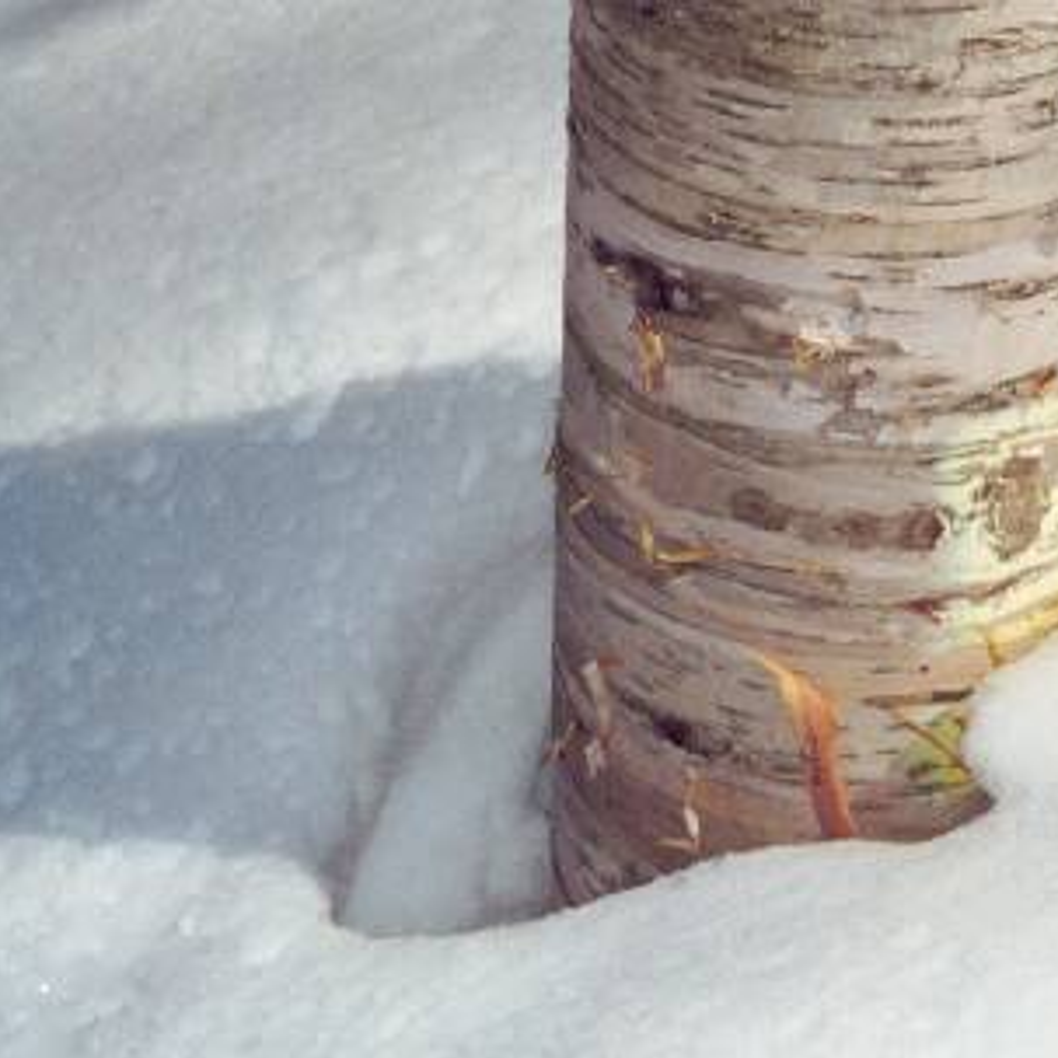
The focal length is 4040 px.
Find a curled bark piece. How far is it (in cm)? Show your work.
Location: (815, 745)
Opposite edges: (783, 665), (846, 836)
Size in pixels = √((846 - 783)² + (836 - 665)²) = 182 px
Real size ≈ 7.0 cm
Distance from the camera = focal length × real size / size in pixels = 4040 × 7.0 / 182 = 155.4 cm
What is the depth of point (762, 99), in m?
1.419
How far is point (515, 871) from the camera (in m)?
1.742
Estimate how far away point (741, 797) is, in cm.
157.6
